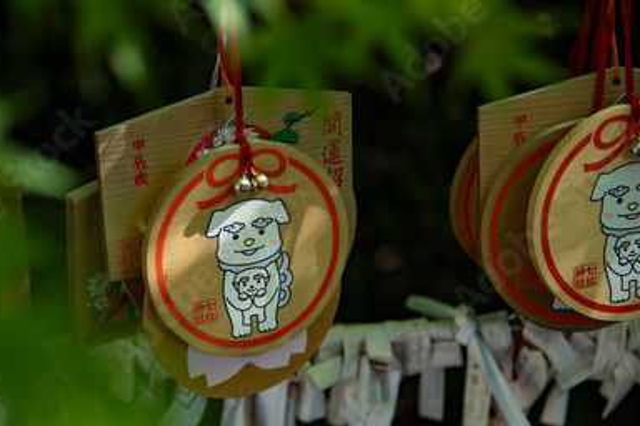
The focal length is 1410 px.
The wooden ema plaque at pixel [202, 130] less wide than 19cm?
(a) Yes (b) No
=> (a) Yes
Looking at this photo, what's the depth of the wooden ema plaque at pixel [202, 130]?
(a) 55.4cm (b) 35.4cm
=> (a) 55.4cm
